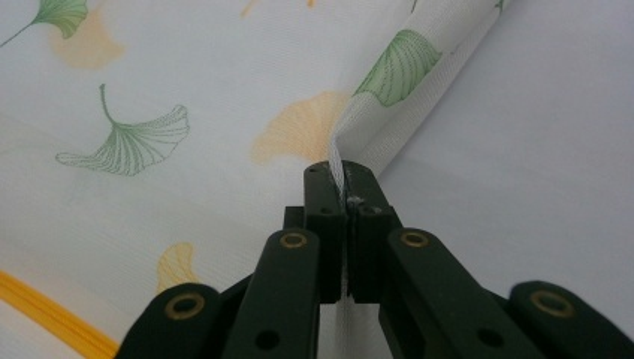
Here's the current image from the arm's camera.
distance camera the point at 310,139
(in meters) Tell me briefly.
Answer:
In camera coordinates, the point at 310,139 has a depth of 0.162 meters.
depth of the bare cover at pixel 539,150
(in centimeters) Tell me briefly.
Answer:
Along the camera's viewing axis, the bare cover at pixel 539,150 is 14.7 centimeters out.
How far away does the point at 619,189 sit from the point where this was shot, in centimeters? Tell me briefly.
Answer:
The z-distance from the camera to the point at 619,189 is 13.6 centimeters.
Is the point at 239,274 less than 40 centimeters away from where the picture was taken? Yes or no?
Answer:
Yes.
